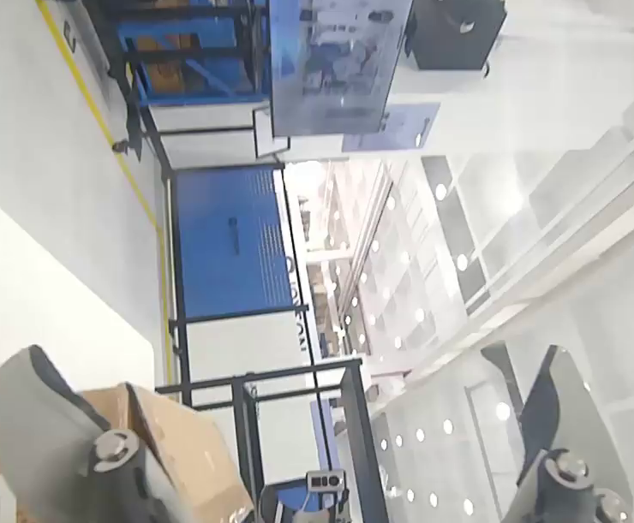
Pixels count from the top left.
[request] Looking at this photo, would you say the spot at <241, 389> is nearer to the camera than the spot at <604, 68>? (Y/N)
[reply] Y
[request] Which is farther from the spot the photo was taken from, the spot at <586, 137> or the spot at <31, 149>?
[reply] the spot at <586, 137>
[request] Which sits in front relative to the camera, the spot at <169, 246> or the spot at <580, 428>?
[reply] the spot at <580, 428>
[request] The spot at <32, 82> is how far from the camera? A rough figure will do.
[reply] 6 ft
